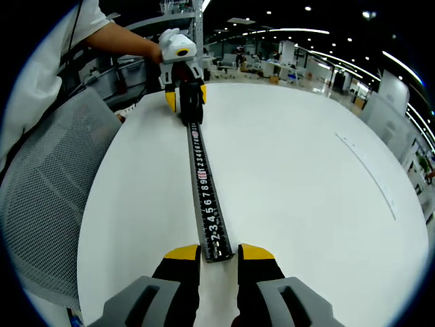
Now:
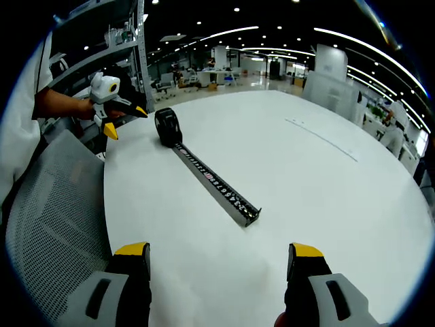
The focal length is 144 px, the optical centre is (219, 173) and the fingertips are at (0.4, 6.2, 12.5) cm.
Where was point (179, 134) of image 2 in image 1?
[200, 113]
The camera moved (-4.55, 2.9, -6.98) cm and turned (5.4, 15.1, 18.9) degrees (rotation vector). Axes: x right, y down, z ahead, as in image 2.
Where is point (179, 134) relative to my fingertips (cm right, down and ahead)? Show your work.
In image 1: (200, 113)
Lens distortion: small
Without the rotation = (200, 113) rotated by (-5.4, -15.1, -18.9) degrees = (143, 140)
Parallax in x = 143 - 179 = -36 px
Pixels from centre = 143 - 219 = -76 px
Depth = (focal length · move right - pixels from centre · move ahead) / parallax = (144 · (-4.55) - (-76) · (-6.98)) / (-36) = (-655.2 - 530.48) / (-36) = -1185.68 / (-36) = 32.9 cm
Right of the camera ≈ -9.5 cm
Down from the camera ≈ -9.2 cm
Offset = (right, down, depth) - fingertips = (-9.5, -9.2, 32.9) - (0.4, 6.2, 12.5) = (-9.9, -15.4, 20.4) cm
Is that point where the fingertips would close? no
